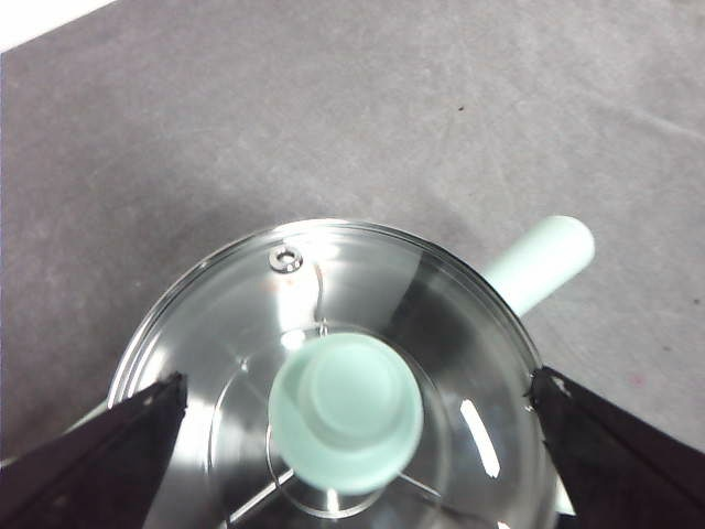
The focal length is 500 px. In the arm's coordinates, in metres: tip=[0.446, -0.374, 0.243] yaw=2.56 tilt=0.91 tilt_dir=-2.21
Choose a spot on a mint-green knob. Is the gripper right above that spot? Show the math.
Mint-green knob: pixel (347, 411)
Where the gripper would land: (359, 407)
Error right in the image ≈ -0.003 m
Error up in the image ≈ -0.001 m
Image right, in the arm's axes = (cos(yaw), sin(yaw)) = (cos(2.56), sin(2.56)) = (-0.836, 0.549)
Image up, in the arm's axes = (-sin(yaw), cos(yaw)) = (-0.549, -0.836)
Move = error right × image right + error up × image up = -0.003 × (-0.836, 0.549) + (-0.001) × (-0.549, -0.836) = (0.003, -0.001) m
Goal = tip + move = (0.446, -0.374) + (0.003, -0.001) = (0.449, -0.375) m
Distance to move = √(0.003² + (-0.001)²) = 0.003 m
Lined up (within 0.02 m)? 0.003 < 0.02, so yes
